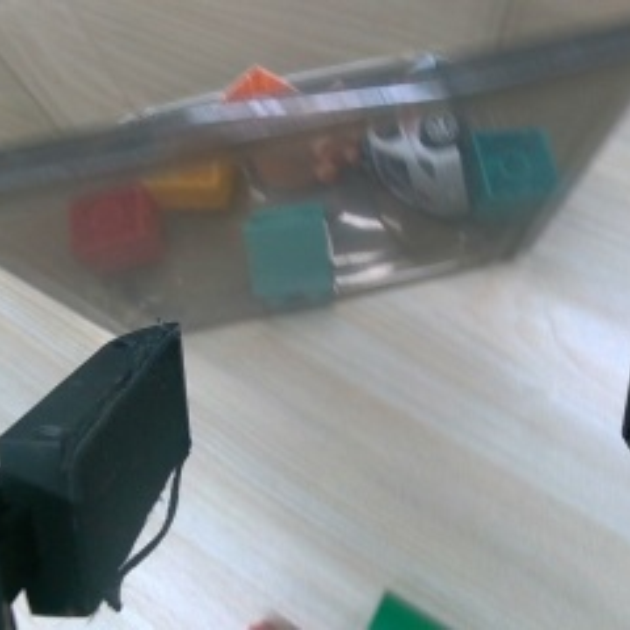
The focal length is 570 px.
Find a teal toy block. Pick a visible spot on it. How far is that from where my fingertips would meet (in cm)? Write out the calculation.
Where the fingertips would meet: at (400, 348), depth ~ 11.2 cm
Teal toy block: at (284, 232), depth ~ 17.5 cm
Forward = object depth - fingertip depth = 17.5 - 11.2 = 6.3 cm
Right of the fingertips ~ -3.1 cm
Down from the fingertips ~ -3.2 cm
Distance = sqrt(forward**2 + right**2 + down**2) = sqrt(6.3**2 + (-3.1)**2 + (-3.2)**2) = 7.7 cm
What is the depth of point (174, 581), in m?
0.201
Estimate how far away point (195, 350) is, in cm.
23.7
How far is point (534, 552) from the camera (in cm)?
20.1
